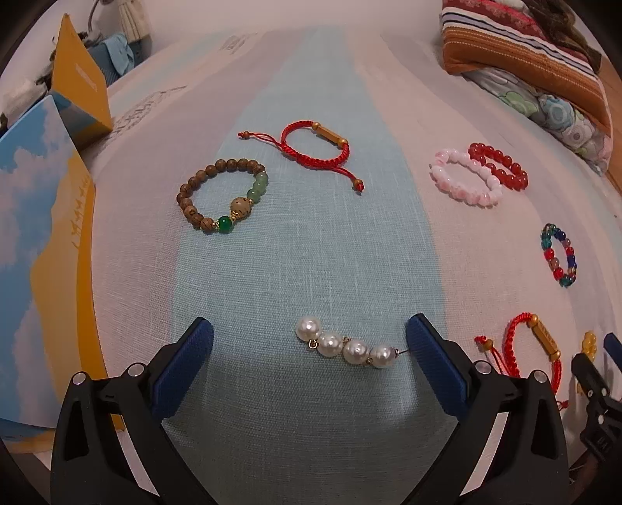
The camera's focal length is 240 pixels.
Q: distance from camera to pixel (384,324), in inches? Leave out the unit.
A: 4.1
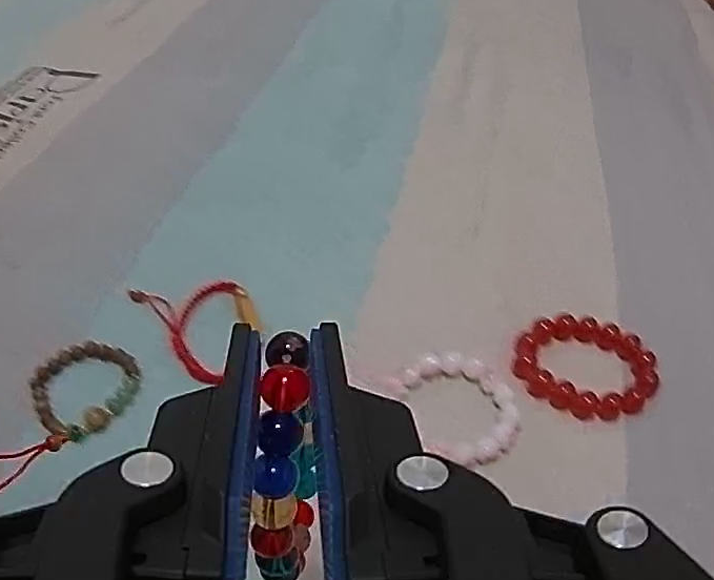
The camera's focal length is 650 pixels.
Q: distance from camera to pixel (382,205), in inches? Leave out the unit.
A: 17.2
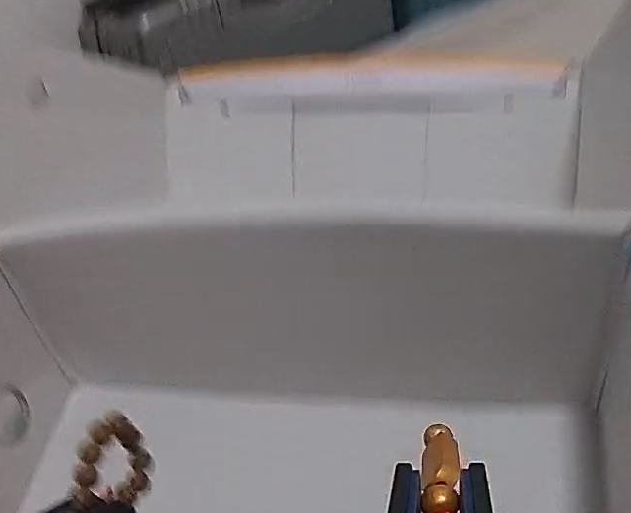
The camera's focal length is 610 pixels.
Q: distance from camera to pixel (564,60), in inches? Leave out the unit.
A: 27.2
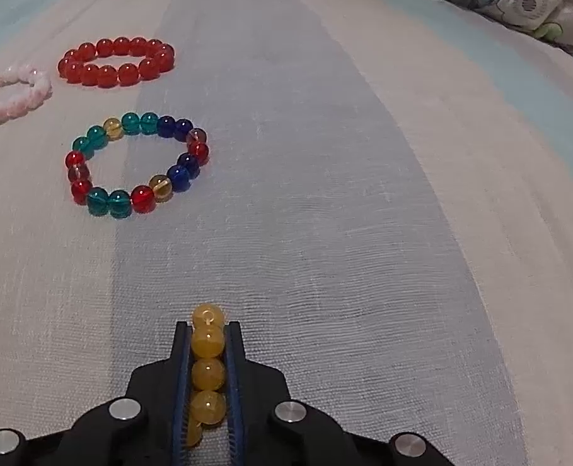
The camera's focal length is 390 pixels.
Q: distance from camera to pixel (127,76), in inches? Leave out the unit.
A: 8.2
